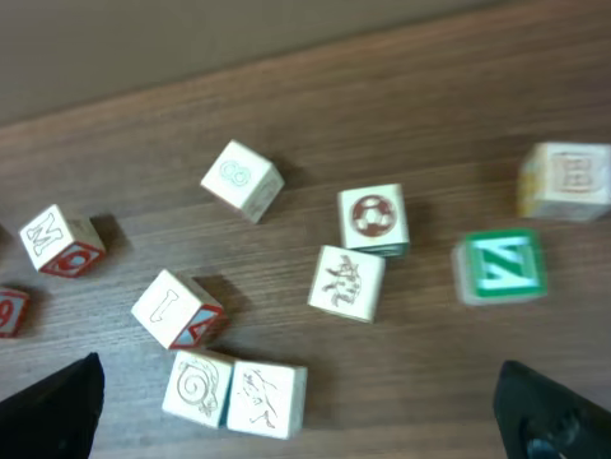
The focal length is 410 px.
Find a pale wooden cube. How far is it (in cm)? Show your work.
Position in the image: (242, 179)
Edge pixels: (216, 160), (273, 201)
Span in the image = sqrt((273 - 216)**2 + (201 - 160)**2) = 70 px
Physical span ~ 4.0 cm
Depth = focal length * physical span / span in the image = 410 * 4.0 / 70 = 23.4 cm
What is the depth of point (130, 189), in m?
0.277
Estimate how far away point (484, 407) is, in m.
0.200
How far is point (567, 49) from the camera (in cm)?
24.2
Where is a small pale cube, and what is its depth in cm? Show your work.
Position in the image: (349, 273)
Edge pixels: (314, 274), (378, 290)
Span in the image = sqrt((378 - 314)**2 + (290 - 274)**2) = 66 px
Physical span ~ 3.2 cm
Depth = focal length * physical span / span in the image = 410 * 3.2 / 66 = 19.9 cm
